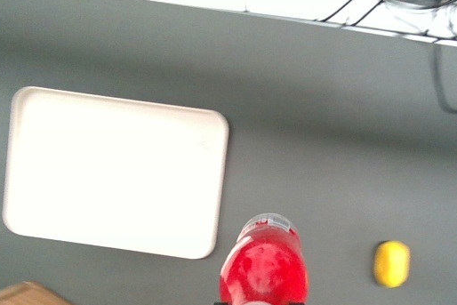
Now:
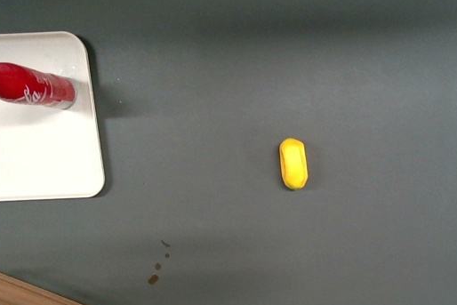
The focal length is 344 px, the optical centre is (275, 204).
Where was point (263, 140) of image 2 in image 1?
[365, 237]
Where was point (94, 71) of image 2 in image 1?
[227, 148]
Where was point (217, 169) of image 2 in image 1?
[318, 255]
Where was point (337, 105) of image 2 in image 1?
[436, 218]
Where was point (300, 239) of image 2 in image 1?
out of view
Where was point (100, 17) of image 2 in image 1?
[244, 104]
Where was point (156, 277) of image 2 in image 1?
out of view
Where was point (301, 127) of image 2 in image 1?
[402, 232]
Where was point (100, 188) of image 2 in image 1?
[206, 253]
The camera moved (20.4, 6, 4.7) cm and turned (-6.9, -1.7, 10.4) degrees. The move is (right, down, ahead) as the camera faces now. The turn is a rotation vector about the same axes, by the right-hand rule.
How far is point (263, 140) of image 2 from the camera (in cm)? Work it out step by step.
Match in image 1: (365, 237)
Lens distortion: small
Without the rotation = (365, 237) rotated by (6.9, 1.7, -10.4) degrees = (377, 178)
Disparity in x = 377 − 263 = 114 px
Pixels from centre = 377 − 275 = 102 px
Depth = (focal length × move right − pixels from centre × move ahead) ÷ disparity = (344 × 20.4 − 102 × 4.7) ÷ 114 = (7017.6 − 479.4) ÷ 114 = 6538.2 ÷ 114 = 57.4 cm
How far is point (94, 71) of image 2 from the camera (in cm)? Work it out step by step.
Match in image 1: (227, 148)
Lens distortion: small
Without the rotation = (227, 148) rotated by (6.9, 1.7, -10.4) degrees = (223, 114)
Disparity in x = 223 − 94 = 129 px
Pixels from centre = 223 − 275 = -52 px
Depth = (focal length × move right − pixels from centre × move ahead) ÷ disparity = (344 × 20.4 − (-52) × 4.7) ÷ 129 = (7017.6 − (-244.4)) ÷ 129 = 7262 ÷ 129 = 56.3 cm
